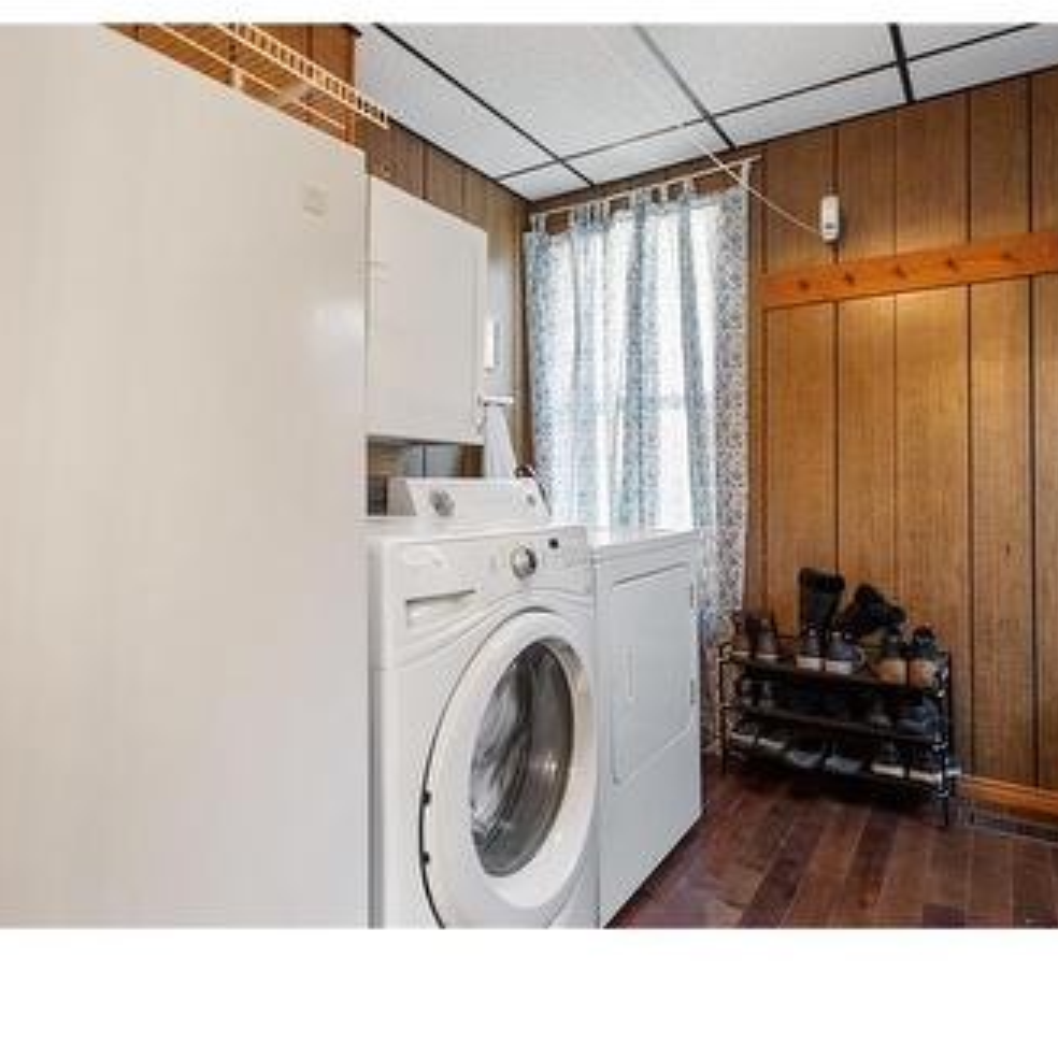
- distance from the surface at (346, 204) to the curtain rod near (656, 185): 2.2 metres
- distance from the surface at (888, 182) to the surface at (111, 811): 2.9 metres
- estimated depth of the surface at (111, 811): 1.0 metres
